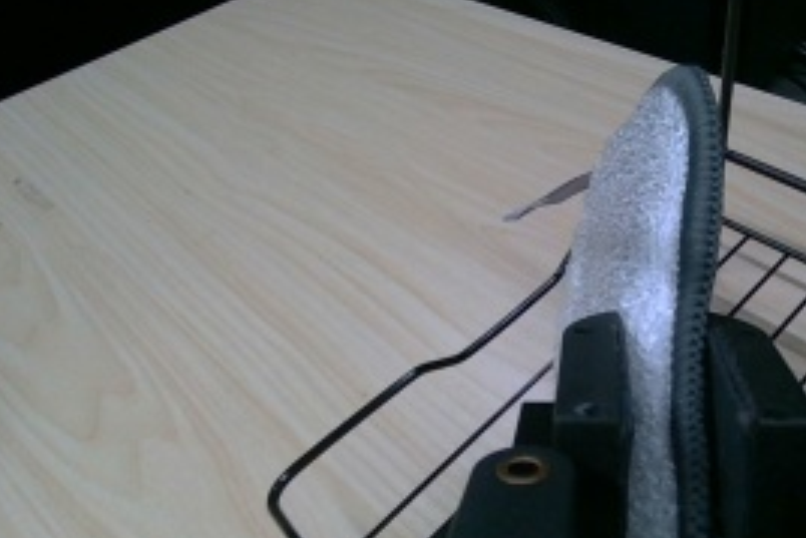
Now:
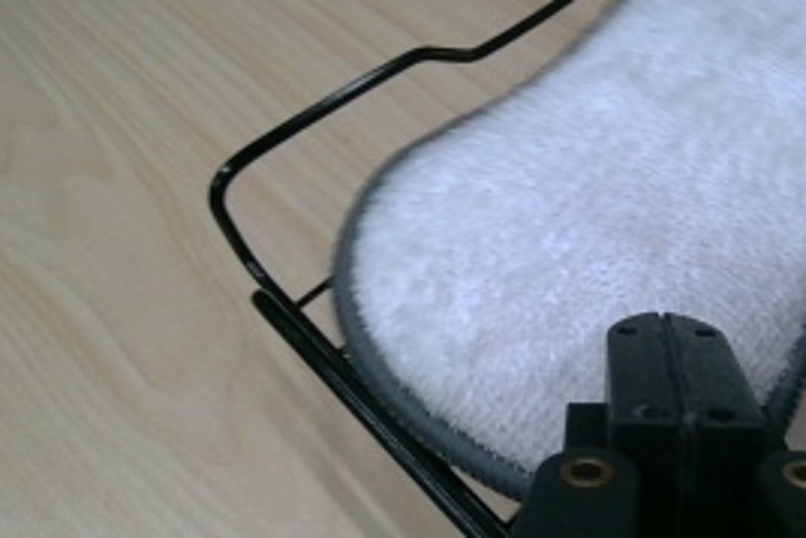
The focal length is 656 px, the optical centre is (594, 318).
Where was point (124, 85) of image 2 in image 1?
[187, 353]
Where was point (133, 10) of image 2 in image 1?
[194, 283]
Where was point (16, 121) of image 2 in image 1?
[102, 391]
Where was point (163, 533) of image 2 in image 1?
out of view
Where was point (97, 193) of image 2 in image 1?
[166, 454]
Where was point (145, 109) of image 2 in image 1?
[204, 374]
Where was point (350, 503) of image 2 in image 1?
out of view
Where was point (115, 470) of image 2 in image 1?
out of view
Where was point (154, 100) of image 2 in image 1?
[211, 365]
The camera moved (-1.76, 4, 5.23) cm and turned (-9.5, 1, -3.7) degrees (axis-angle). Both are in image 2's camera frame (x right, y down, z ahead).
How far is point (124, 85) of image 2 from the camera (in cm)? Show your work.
Same point in image 1: (187, 353)
Lens distortion: small
Without the rotation = (187, 353) rotated by (9.5, -1, 3.7) degrees = (170, 216)
Disparity in y = 216 − 85 = 131 px
Pixels from centre = 216 − 318 = -102 px
Depth = (focal length × move down − pixels from centre × move ahead) ÷ disparity = (656 × 4 − (-102) × 5.23) ÷ 131 = (2624 − (-533.46)) ÷ 131 = 3157.46 ÷ 131 = 24.1 cm
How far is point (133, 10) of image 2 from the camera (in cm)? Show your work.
Same point in image 1: (194, 283)
Lens distortion: small
Without the rotation = (194, 283) rotated by (9.5, -1, 3.7) degrees = (174, 144)
Disparity in y = 144 − 10 = 134 px
Pixels from centre = 144 − 318 = -174 px
Depth = (focal length × move down − pixels from centre × move ahead) ÷ disparity = (656 × 4 − (-174) × 5.23) ÷ 134 = (2624 − (-910.02)) ÷ 134 = 3534.02 ÷ 134 = 26.4 cm
